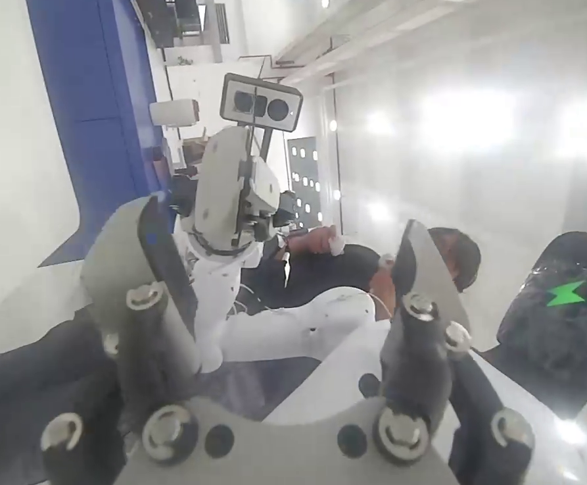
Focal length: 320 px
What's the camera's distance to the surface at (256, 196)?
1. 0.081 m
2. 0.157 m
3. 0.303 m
2. 0.157 m
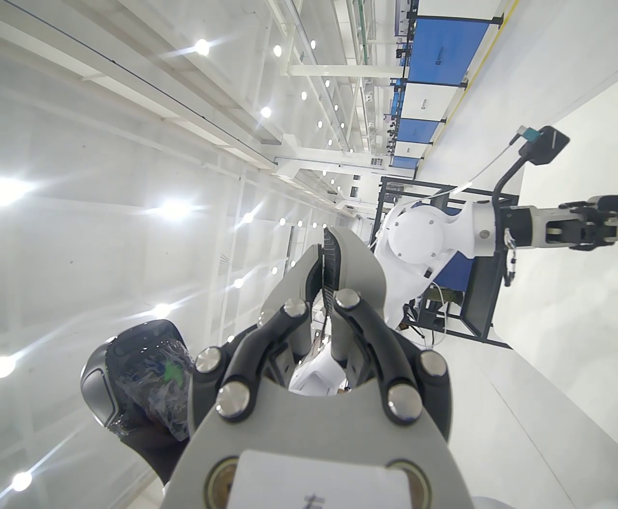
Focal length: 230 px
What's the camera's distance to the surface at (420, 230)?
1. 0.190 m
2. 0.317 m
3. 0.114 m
2. 0.317 m
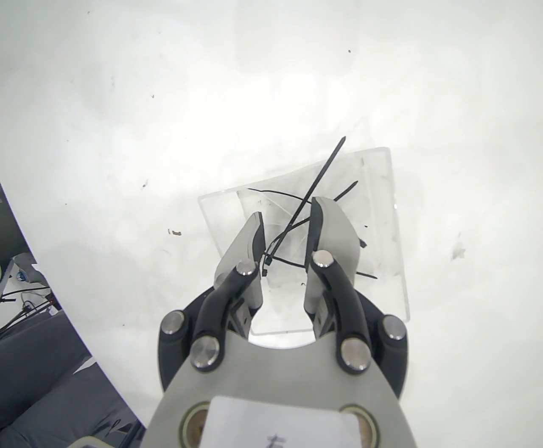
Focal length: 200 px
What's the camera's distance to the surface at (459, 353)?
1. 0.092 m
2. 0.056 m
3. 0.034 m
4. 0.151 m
4. 0.151 m
